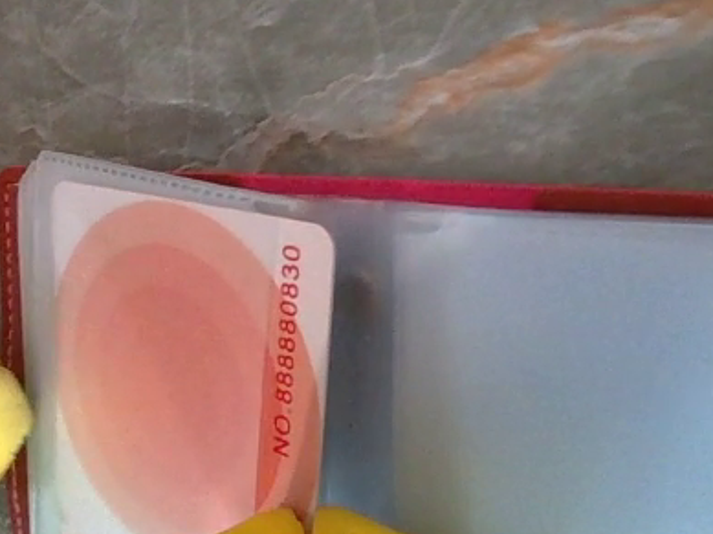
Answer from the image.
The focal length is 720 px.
Operator: 69 mm: is the point at <132, 48> farther than that from the camera? True or false?
Robot: true
Operator: I want to know how far the point at <607, 450> is from the camera. Measure in millimetres.
Robot: 80 mm
Operator: How far is it from the point at <506, 382> over to the point at <132, 48>, in millimetres?
Robot: 79 mm
Operator: Can you measure the point at <140, 386> to the point at <187, 79>, in millimetres?
Robot: 47 mm
Operator: What's the depth to the point at <679, 52>, in millimetres?
Robot: 75 mm
